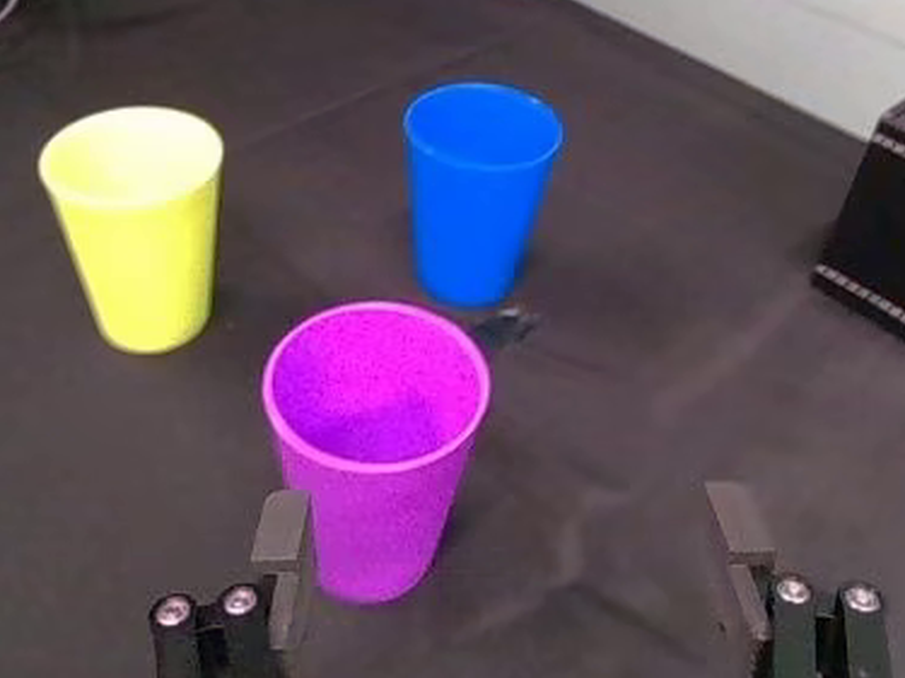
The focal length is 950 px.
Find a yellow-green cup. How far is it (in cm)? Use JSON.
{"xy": [136, 228], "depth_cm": 33.0}
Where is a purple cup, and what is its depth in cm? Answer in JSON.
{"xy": [377, 445], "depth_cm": 32.6}
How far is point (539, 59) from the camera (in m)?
0.61
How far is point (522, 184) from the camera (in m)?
0.38
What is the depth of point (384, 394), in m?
0.31
